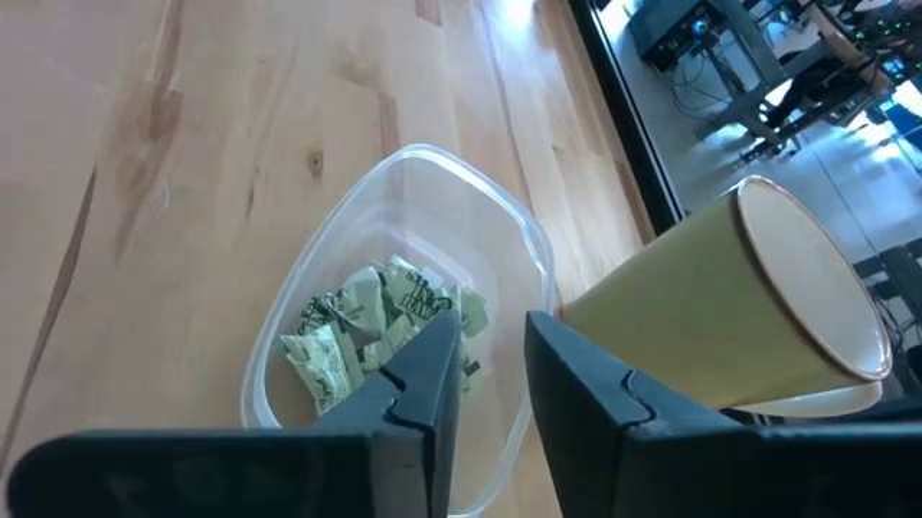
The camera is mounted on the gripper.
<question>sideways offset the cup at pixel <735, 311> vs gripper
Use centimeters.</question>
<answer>9.6 right</answer>
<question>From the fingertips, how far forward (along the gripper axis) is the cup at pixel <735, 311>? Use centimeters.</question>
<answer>6.5</answer>
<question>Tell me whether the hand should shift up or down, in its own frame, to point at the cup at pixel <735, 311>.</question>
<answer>down</answer>
